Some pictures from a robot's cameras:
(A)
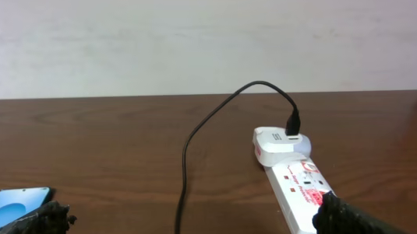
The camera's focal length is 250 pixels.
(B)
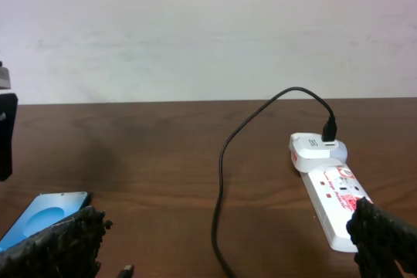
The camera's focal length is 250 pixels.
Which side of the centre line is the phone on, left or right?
left
